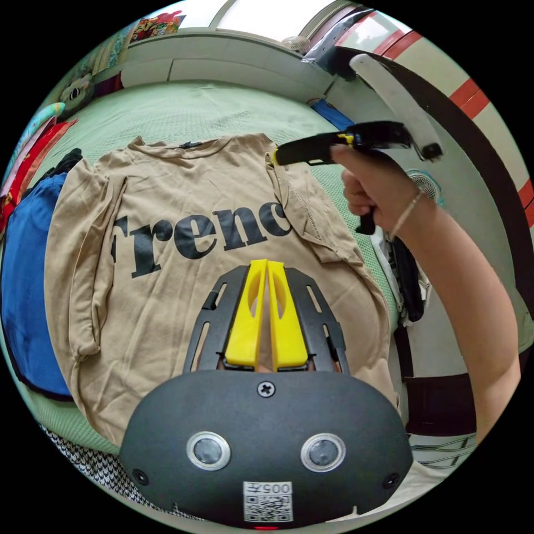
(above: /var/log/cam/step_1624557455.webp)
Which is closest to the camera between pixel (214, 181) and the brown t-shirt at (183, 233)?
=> brown t-shirt at (183, 233)
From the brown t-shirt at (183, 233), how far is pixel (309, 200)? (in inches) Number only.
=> 10
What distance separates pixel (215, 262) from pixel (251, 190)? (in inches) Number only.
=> 6
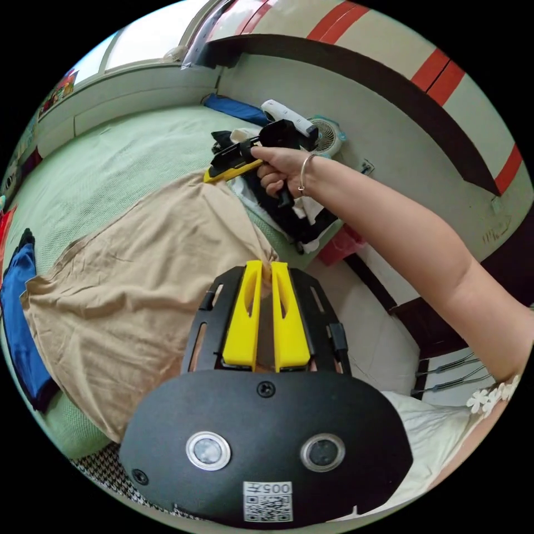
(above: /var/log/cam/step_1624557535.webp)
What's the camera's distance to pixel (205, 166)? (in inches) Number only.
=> 17
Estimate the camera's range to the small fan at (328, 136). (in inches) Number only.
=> 29
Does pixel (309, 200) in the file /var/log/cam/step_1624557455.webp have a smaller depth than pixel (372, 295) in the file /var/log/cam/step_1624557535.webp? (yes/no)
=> Yes.
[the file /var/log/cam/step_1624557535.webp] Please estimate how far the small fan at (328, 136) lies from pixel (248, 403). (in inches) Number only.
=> 47
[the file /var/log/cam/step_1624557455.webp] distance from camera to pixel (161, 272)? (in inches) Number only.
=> 7
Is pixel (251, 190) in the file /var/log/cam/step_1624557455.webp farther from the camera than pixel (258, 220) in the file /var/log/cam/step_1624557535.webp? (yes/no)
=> No.
